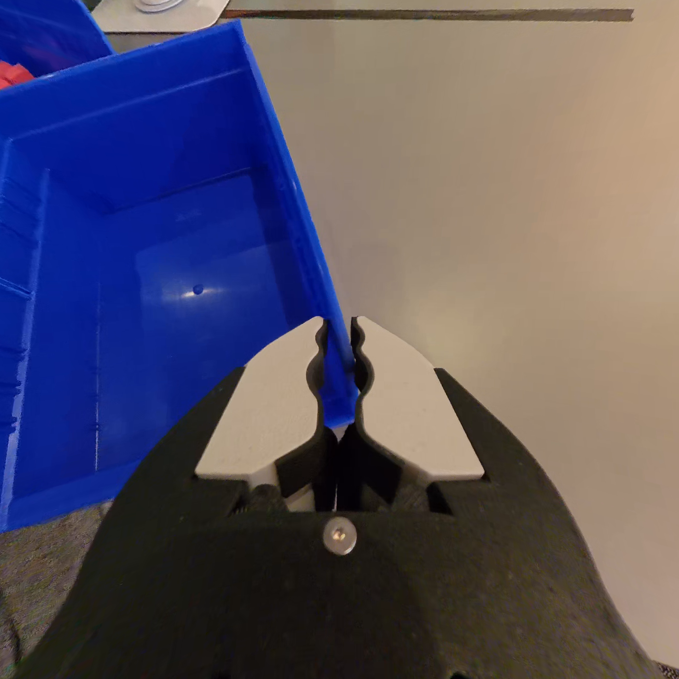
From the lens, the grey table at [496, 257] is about 0.237 m away.
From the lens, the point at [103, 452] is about 0.210 m away.
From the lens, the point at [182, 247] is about 0.268 m away.
